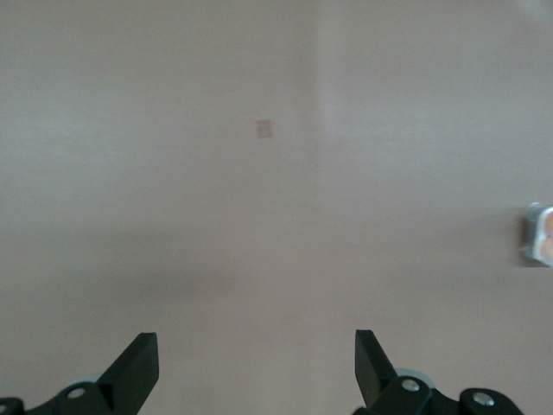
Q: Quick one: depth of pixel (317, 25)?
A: It's roughly 0.548 m from the lens.
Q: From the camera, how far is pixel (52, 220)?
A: I'd say 0.573 m.
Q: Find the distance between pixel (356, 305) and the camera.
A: Pixel (356, 305) sits about 0.610 m away.
